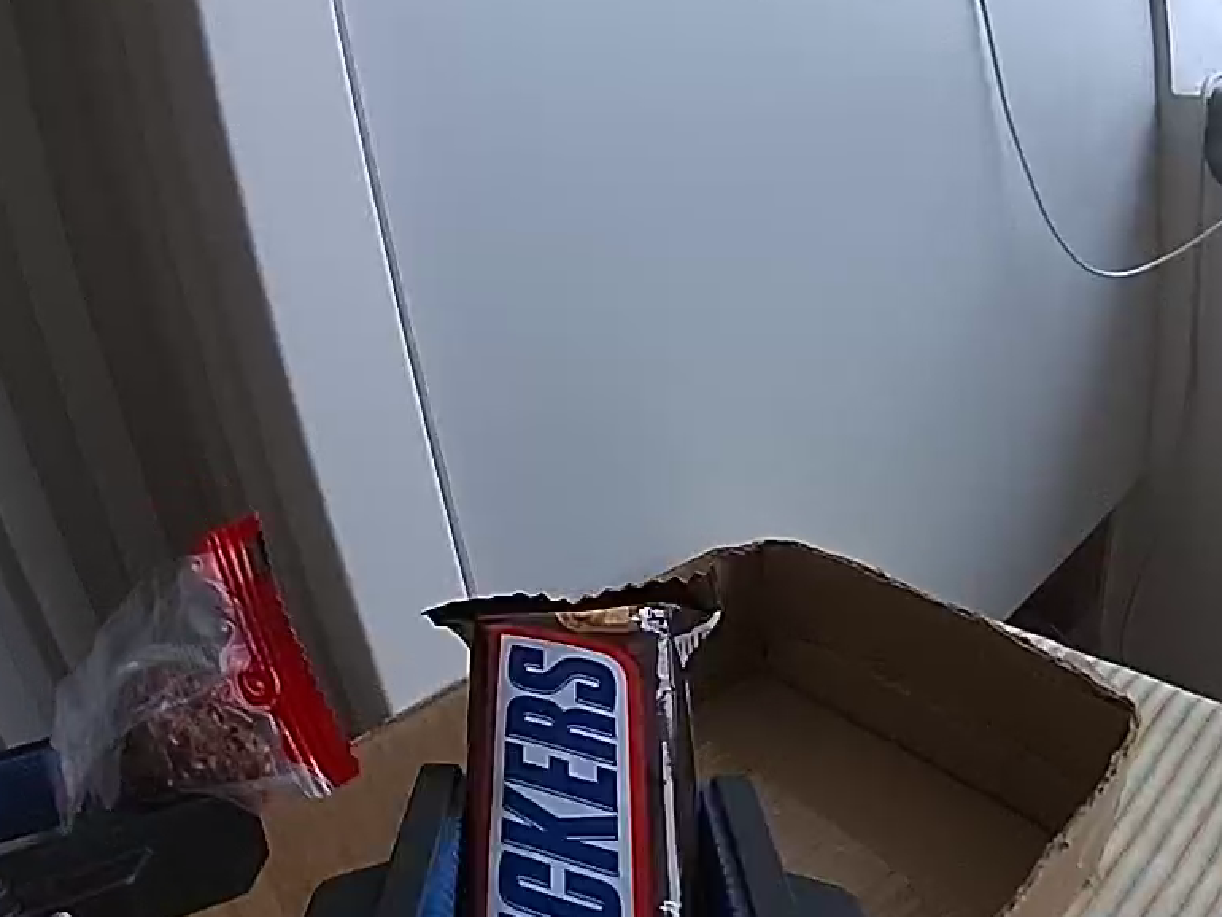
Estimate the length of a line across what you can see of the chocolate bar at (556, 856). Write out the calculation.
True span ≈ 2.4 cm
Edges: (464, 853), (689, 861)
Span in the image = √((689 − 464)² + (861 − 853)²) = 225 px
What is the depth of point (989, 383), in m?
0.486
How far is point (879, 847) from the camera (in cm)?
28.5
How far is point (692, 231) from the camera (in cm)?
32.1
